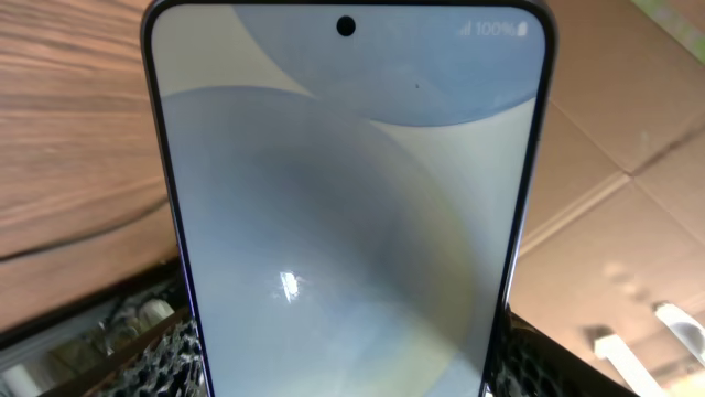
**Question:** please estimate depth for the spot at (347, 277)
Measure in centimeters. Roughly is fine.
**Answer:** In this image, the depth of the spot at (347, 277) is roughly 8 cm.

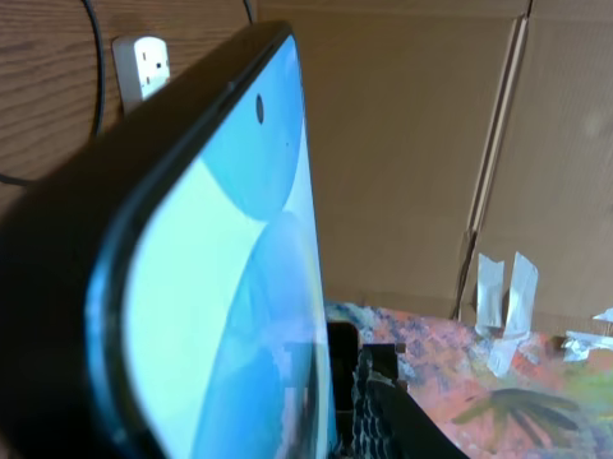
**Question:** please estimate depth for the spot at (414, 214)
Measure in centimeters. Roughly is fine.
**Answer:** In this image, the depth of the spot at (414, 214) is roughly 82 cm.

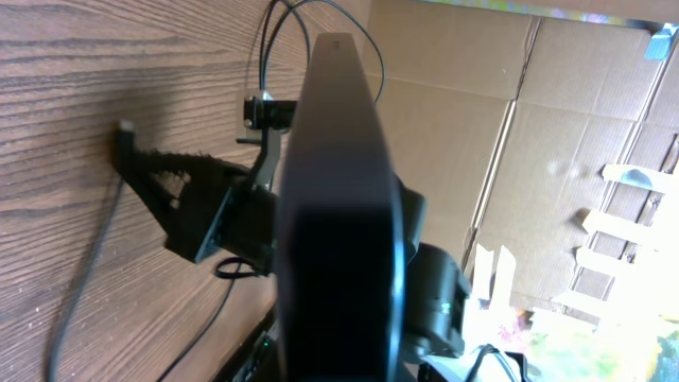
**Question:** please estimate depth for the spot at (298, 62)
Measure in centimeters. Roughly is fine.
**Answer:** In this image, the depth of the spot at (298, 62) is roughly 58 cm.

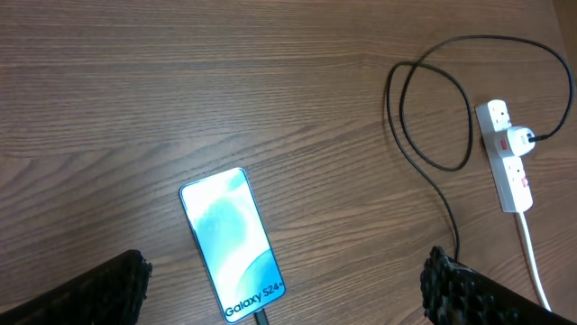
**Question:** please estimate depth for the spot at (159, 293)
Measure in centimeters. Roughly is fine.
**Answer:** In this image, the depth of the spot at (159, 293) is roughly 30 cm.

